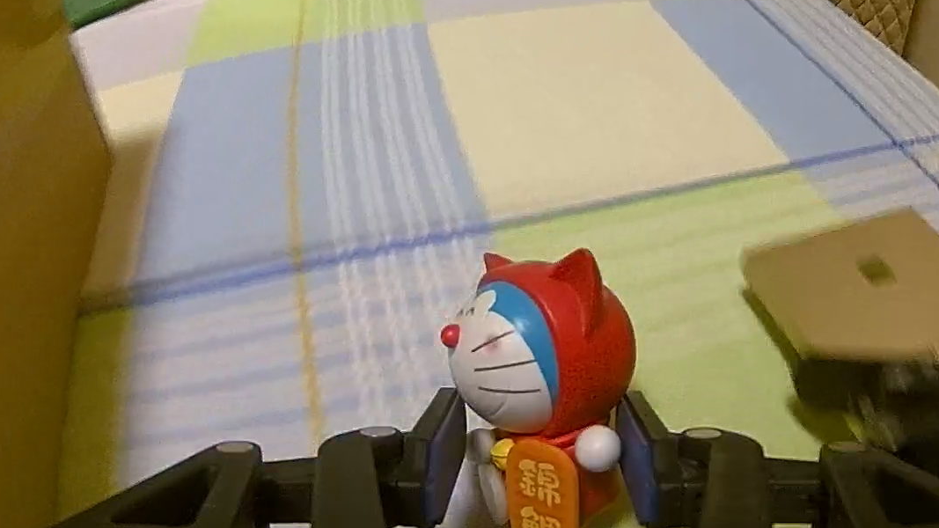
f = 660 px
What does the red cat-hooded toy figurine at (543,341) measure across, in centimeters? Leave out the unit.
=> 3.4
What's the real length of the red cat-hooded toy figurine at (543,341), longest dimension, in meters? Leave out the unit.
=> 0.060
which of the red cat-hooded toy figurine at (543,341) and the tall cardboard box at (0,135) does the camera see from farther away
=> tall cardboard box
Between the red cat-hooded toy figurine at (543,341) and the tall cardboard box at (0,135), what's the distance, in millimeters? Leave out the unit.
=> 189
